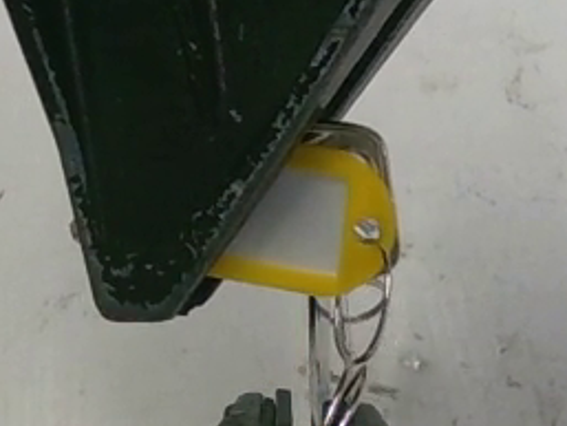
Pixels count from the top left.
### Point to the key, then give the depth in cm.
<312, 221>, 13.9 cm

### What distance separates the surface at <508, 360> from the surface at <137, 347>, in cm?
The segment joining the surface at <508, 360> and the surface at <137, 347> has a length of 12.2 cm.

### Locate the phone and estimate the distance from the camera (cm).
I'd need a view that shows the phone, and this one doesn't.

